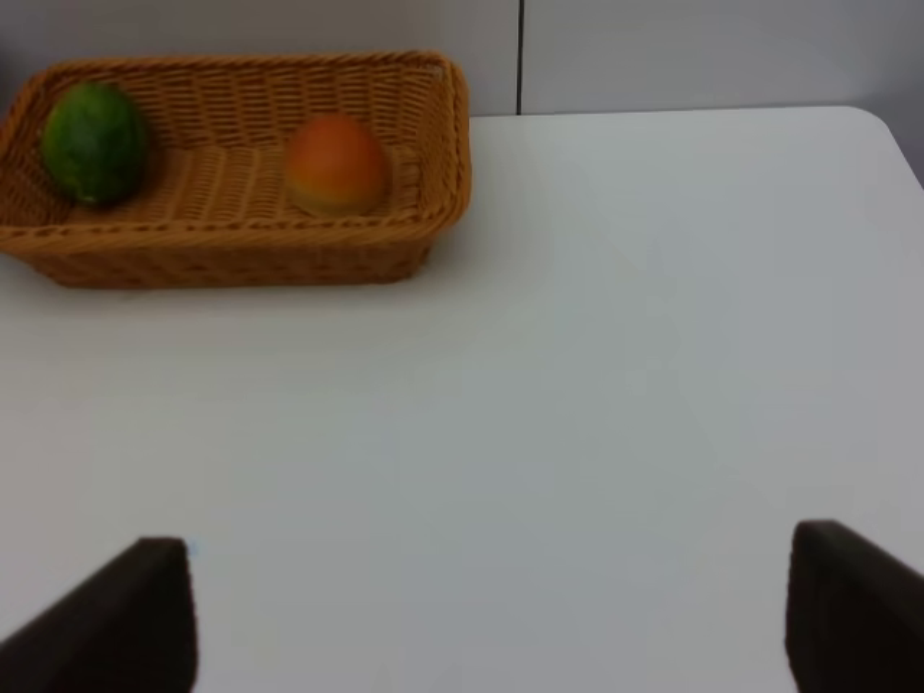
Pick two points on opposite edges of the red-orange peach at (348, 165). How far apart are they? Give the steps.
Real size ~ 6.6 cm
Edges: (285, 165), (389, 165)
Size in the image = 389 - 285 = 104 px
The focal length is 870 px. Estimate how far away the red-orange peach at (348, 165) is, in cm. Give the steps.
Distance from the camera = focal length * real size / size in the image = 870 * 6.6 / 104 = 55.2 cm
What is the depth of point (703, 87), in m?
0.66
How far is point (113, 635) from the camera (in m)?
0.10
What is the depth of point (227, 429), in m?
0.47
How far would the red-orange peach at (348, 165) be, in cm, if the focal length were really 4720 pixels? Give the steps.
Distance from the camera = focal length * real size / size in the image = 4720 * 6.6 / 104 = 299.5 cm
